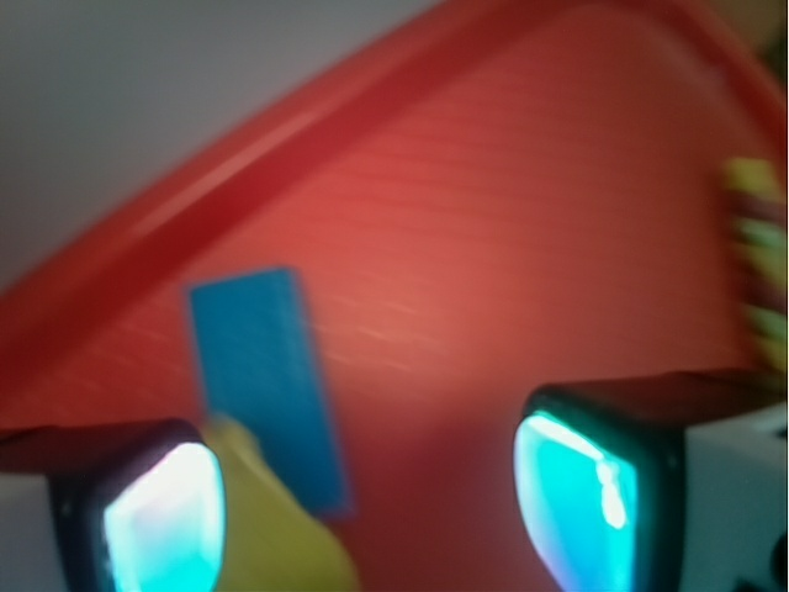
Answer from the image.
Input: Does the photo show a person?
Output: no
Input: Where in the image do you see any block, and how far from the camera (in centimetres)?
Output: column 271, row 384, 10.5 cm
